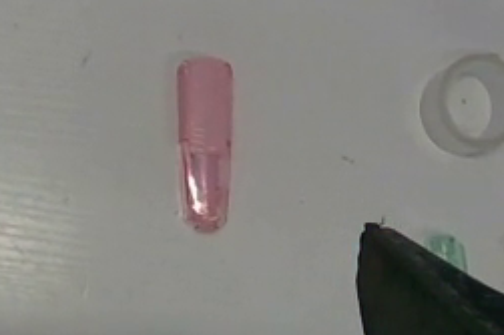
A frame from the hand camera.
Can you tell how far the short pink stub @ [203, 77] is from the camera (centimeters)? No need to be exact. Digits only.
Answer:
39
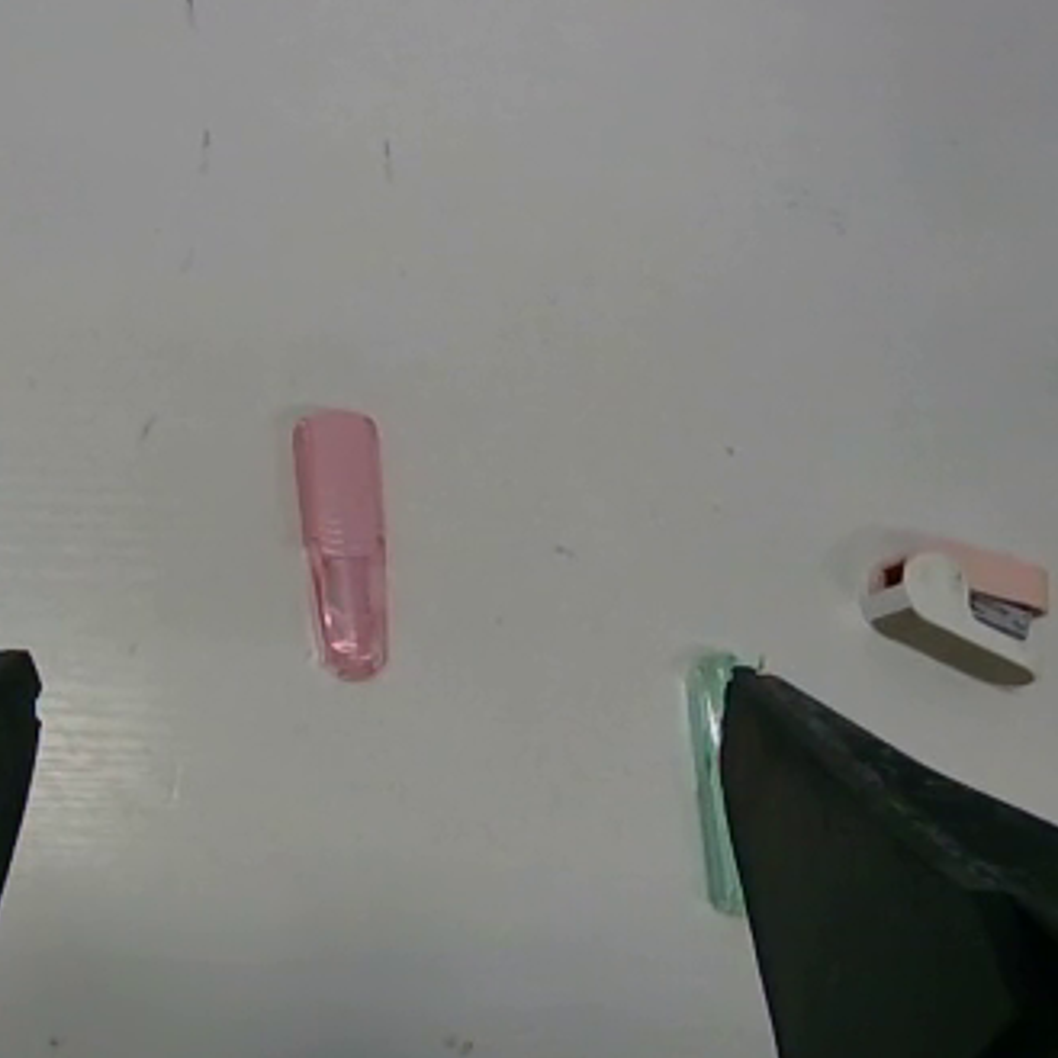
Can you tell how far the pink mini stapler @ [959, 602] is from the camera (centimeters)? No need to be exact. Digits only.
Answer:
43
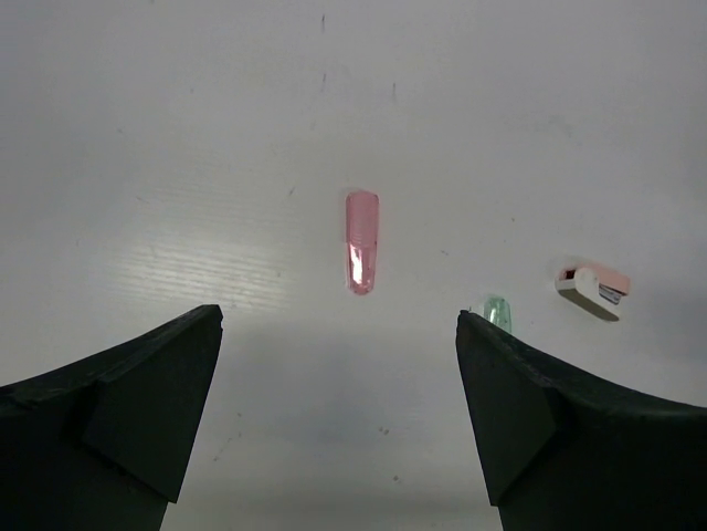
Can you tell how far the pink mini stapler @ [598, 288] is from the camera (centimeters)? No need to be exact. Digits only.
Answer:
39
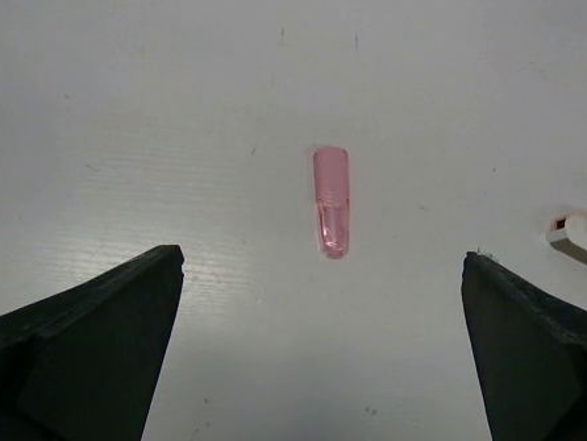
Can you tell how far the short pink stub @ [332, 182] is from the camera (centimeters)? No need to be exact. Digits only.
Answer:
40
